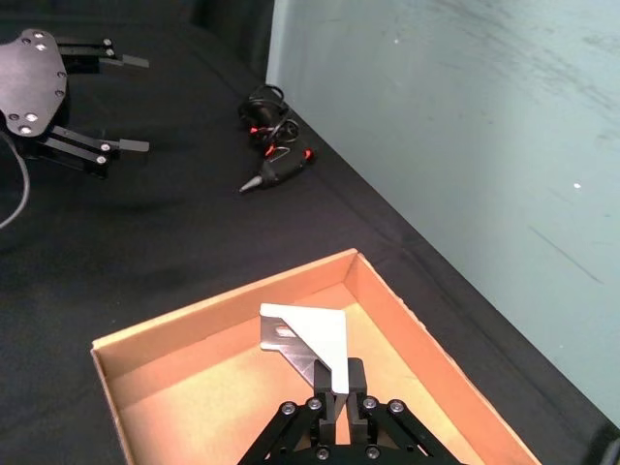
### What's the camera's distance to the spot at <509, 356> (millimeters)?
Approx. 332 mm

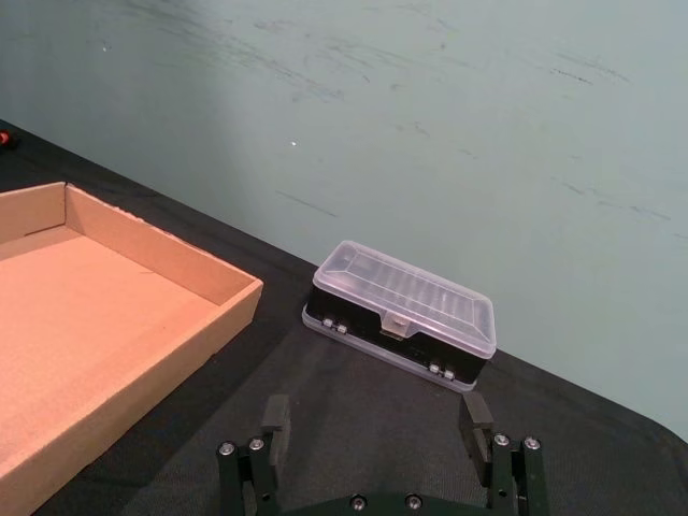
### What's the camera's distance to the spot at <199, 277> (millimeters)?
Approx. 341 mm

